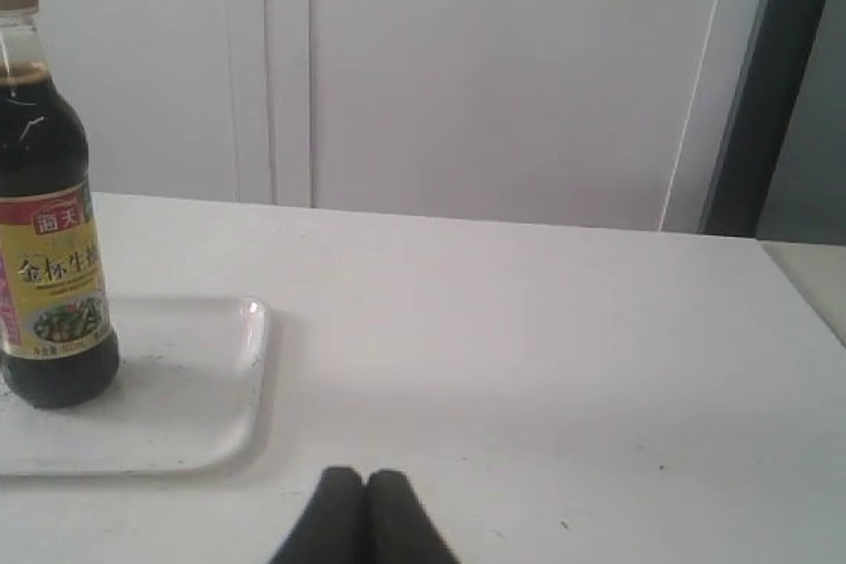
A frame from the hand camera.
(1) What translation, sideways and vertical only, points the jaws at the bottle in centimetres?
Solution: In the plane perpendicular to the gripper's axis, the tool must move to align with the bottle by 16.7cm to the left and 2.6cm up.
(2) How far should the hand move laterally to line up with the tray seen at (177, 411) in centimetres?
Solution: For the fingers to line up with the tray, the hand should shift 10.7cm to the left.
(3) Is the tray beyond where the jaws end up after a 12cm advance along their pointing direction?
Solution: yes
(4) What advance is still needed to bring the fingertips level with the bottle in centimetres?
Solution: Projected onto the approach axis, the distance from the fingertips to the bottle comes to 27.5cm.
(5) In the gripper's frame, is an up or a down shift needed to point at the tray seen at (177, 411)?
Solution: For pointing at the tray seen at (177, 411), the required vertical shift in the tool frame is down.
